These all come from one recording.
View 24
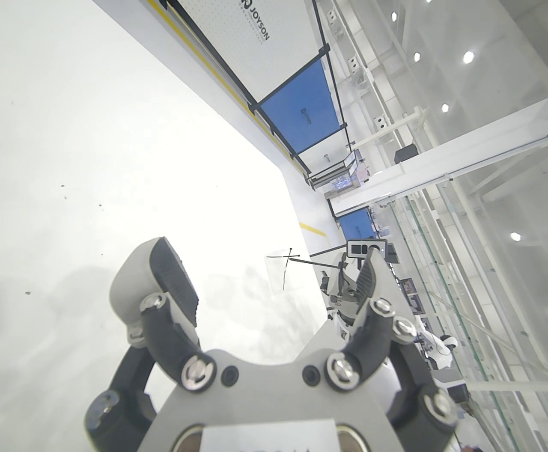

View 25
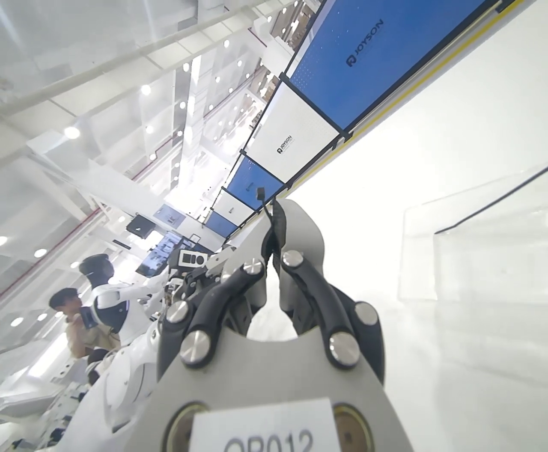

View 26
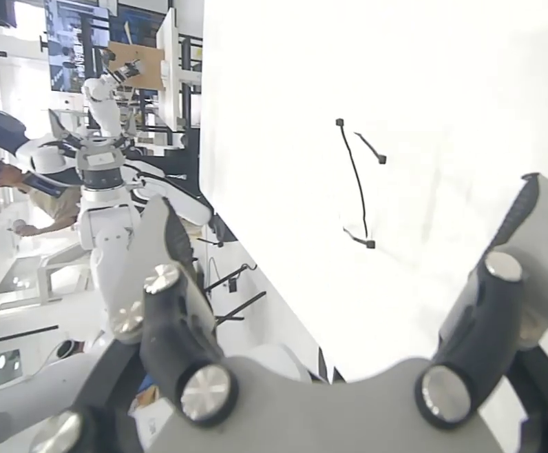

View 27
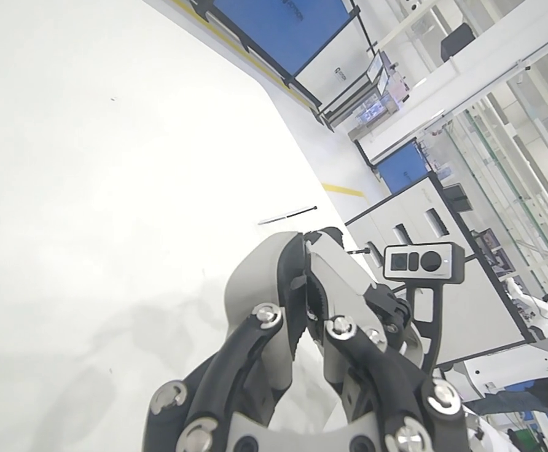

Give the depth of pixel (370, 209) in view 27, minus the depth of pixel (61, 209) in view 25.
-4.00 metres.

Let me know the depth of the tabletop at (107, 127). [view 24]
0.21 metres.

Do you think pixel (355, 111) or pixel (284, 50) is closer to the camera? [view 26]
Pixel (355, 111).

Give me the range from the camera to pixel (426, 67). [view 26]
0.16 metres.

